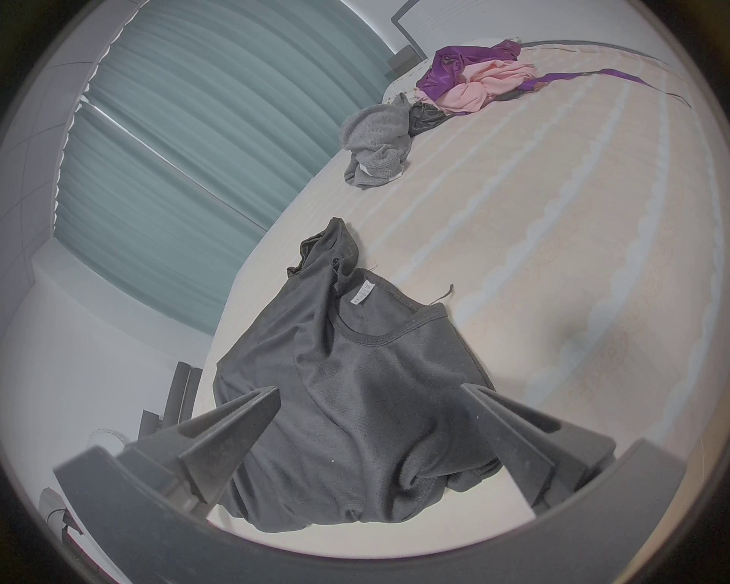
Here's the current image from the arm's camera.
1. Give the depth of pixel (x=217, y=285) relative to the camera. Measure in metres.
approximately 1.681 metres
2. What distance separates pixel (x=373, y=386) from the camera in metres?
approximately 0.152 metres
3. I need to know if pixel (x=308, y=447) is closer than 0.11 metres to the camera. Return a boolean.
false
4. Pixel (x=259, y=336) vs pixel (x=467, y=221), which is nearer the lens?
pixel (x=467, y=221)
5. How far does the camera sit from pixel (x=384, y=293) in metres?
approximately 0.201 metres
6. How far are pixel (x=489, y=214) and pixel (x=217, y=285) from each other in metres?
approximately 2.195 metres
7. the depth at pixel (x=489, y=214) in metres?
approximately 0.161 metres
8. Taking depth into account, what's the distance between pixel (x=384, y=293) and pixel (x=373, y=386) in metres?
approximately 0.092 metres
